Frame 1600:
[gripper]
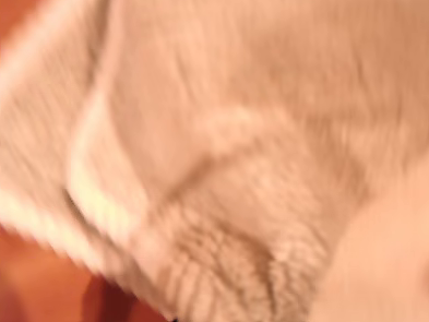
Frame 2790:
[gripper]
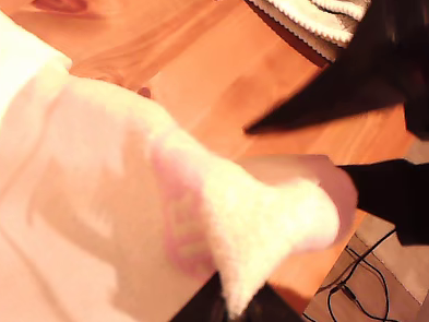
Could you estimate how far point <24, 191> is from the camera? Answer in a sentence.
The camera is 12.8 inches from point <24, 191>.
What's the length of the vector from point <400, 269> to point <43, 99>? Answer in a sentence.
I'd say 57.3 inches.
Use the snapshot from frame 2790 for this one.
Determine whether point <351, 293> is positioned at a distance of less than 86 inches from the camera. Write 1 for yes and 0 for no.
1
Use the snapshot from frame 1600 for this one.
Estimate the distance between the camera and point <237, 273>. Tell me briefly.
Maybe 4.5 inches.
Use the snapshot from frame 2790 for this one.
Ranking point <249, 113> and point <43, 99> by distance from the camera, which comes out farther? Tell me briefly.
Probably point <249, 113>.
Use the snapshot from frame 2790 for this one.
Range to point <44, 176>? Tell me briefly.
13.0 inches.
